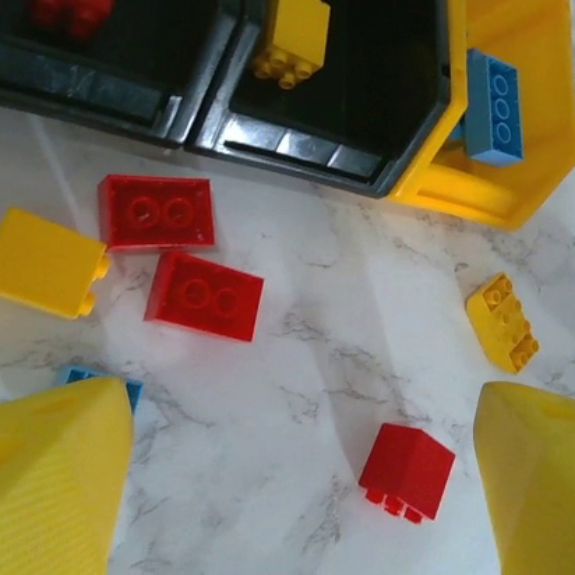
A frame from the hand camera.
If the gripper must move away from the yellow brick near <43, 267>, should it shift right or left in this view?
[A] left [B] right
[B]
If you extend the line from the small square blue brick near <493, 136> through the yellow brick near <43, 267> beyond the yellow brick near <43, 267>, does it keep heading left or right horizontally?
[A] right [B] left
[B]
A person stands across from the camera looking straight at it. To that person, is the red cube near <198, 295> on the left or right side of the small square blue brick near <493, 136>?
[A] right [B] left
[A]
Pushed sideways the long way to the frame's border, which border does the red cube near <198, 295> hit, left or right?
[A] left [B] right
[B]
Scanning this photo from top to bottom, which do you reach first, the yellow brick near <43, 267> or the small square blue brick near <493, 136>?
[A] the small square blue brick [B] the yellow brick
[A]
